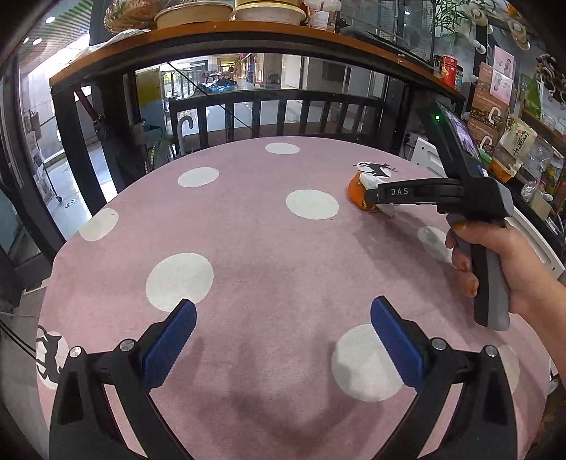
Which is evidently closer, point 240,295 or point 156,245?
point 240,295

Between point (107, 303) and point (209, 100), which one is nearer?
point (107, 303)

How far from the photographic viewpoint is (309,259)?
0.708 feet

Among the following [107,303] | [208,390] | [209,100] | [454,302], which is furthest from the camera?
[209,100]

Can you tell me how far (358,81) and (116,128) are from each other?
159.8cm

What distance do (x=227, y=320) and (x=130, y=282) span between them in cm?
11.4

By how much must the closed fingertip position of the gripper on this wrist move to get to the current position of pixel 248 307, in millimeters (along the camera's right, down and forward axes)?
(-29, 23, 43)

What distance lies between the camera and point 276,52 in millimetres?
558

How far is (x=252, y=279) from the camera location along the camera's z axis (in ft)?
0.638

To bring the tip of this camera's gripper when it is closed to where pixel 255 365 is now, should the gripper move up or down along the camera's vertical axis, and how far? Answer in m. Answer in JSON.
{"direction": "down", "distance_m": 0.058}

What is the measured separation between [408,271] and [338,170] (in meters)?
0.225

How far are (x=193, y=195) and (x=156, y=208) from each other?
0.189 feet

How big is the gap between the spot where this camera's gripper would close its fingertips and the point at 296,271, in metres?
0.074

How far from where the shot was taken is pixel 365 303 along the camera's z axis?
0.180 meters

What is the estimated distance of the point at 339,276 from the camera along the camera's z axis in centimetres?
20.2

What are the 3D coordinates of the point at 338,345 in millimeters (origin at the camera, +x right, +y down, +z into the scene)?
(43, 85, 152)

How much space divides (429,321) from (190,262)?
9.61 inches

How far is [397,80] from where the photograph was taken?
93.8cm

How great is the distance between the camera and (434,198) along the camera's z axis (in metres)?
0.142

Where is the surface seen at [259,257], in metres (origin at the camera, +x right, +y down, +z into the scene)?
(-0.023, 0.019, 0.213)

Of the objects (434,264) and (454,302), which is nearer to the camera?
(454,302)

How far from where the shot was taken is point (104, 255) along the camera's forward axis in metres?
0.197

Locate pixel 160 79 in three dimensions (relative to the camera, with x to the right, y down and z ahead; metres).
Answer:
(-0.640, -0.827, 0.767)

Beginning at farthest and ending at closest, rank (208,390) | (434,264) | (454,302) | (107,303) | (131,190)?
(131,190)
(434,264)
(454,302)
(107,303)
(208,390)

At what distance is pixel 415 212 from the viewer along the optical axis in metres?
0.290

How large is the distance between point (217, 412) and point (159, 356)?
0.273 ft

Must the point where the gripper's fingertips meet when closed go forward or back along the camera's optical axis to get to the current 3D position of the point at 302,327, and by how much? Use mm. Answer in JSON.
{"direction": "forward", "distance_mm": 32}
